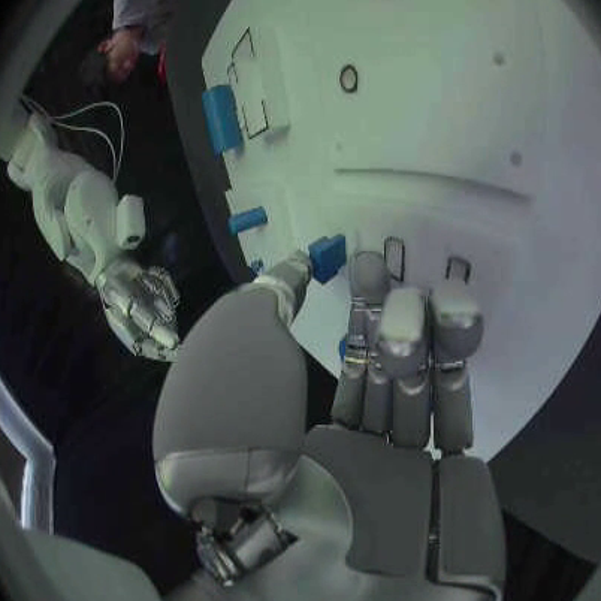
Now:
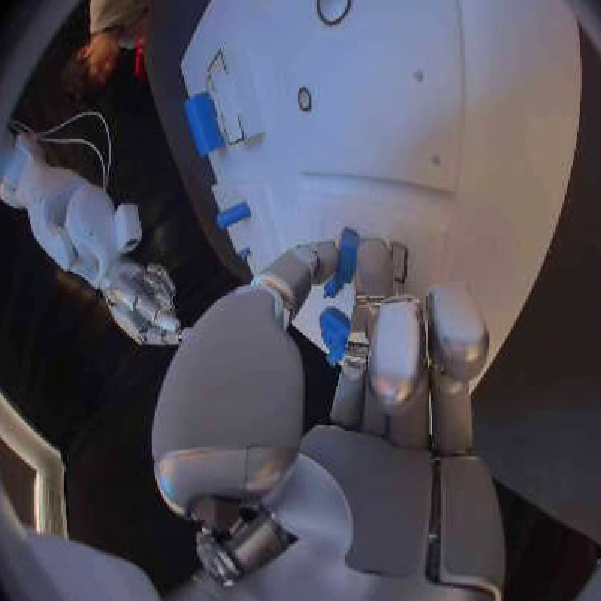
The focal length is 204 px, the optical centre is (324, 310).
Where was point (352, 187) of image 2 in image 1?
[401, 186]
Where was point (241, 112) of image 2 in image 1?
[266, 98]
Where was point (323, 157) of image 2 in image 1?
[367, 148]
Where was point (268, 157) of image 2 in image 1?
[294, 152]
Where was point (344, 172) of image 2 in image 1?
[394, 166]
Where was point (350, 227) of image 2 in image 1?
[395, 236]
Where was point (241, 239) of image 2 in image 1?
[254, 251]
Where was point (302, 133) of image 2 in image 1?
[341, 120]
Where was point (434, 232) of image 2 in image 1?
[502, 246]
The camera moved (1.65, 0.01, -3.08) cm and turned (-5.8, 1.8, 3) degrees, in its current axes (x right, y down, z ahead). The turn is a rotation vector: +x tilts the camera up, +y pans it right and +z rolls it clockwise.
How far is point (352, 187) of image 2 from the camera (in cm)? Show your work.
Same point in image 1: (401, 186)
Lens distortion: too large to triangulate
Depth by eye ≈ 11.9 cm
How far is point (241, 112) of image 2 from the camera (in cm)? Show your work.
Same point in image 1: (266, 98)
Lens distortion: too large to triangulate
Depth by eye ≈ 12.7 cm
